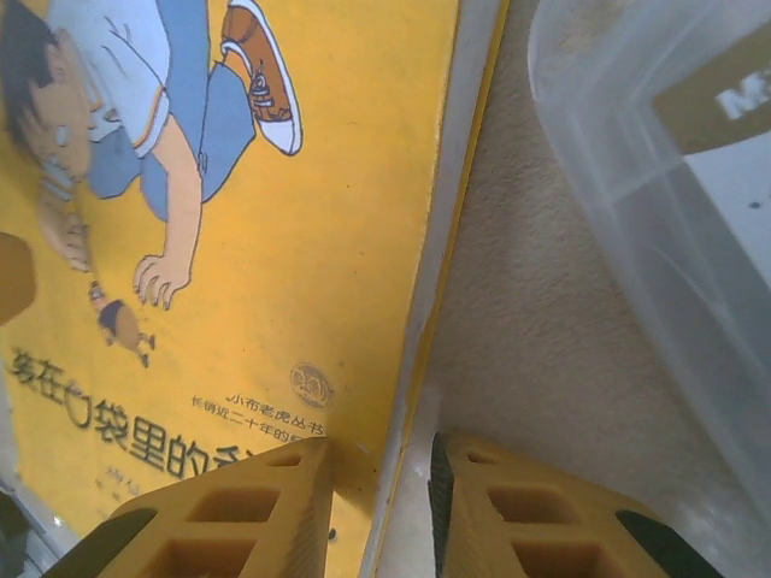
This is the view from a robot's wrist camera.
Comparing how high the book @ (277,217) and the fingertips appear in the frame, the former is higher.
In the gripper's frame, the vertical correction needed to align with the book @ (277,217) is 1.8 inches up.
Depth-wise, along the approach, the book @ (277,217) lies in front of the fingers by 1 centimeter.
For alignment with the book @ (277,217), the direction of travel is left.
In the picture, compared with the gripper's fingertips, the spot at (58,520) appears lower.
